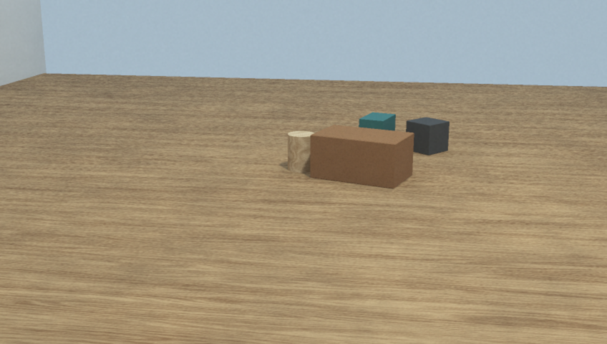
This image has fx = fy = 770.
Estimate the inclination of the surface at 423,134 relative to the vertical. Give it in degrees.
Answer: 0
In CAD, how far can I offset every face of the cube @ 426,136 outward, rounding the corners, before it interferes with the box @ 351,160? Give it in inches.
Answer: 3.7
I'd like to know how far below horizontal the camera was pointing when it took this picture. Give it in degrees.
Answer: 15
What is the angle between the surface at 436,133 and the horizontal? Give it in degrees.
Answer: 90
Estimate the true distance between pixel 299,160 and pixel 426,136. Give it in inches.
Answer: 6.9
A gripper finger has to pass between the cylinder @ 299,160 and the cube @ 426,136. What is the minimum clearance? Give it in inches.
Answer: 5.7
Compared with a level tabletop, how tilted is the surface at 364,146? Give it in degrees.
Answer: 90
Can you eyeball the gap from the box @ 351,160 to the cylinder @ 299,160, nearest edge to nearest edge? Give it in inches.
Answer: 0.4
